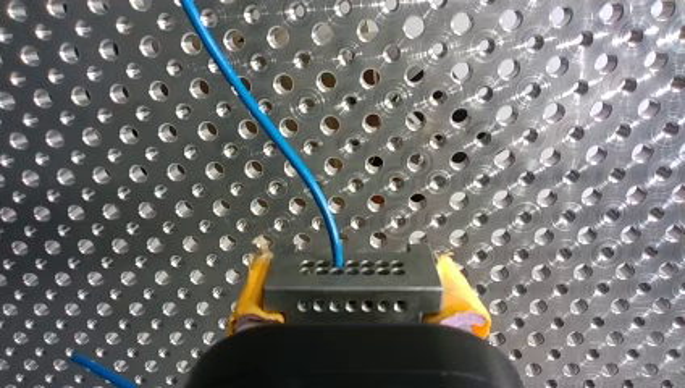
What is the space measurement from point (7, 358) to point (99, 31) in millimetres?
215

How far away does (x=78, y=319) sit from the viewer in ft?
0.94

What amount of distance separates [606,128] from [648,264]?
7.4 centimetres

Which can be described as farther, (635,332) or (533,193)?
(635,332)

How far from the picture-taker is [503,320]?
258 millimetres

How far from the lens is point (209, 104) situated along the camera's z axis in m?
0.23

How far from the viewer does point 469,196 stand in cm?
23.5

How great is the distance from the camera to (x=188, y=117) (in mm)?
235

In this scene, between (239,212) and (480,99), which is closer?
(480,99)

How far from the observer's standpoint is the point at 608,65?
208 mm

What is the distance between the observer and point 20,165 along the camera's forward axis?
0.831 feet

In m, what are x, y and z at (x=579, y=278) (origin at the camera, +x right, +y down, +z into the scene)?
(0.118, 0.036, 0.245)

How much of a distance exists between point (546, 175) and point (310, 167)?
0.11 metres

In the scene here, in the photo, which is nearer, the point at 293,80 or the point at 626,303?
the point at 293,80

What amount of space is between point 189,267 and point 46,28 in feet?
0.44

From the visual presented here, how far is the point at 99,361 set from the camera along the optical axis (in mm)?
297

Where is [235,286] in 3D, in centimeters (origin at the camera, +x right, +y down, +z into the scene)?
(-6.0, 4.4, 26.7)
